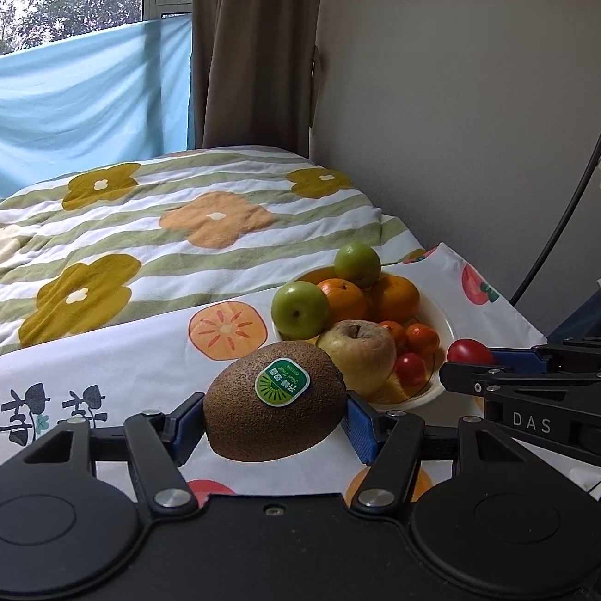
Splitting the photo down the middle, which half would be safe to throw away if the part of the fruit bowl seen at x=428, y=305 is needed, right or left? left
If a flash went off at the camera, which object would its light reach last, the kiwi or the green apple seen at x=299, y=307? the green apple
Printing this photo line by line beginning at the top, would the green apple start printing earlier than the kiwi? yes
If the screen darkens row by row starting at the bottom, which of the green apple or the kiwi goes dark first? the kiwi
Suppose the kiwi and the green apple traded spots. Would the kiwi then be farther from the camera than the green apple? yes
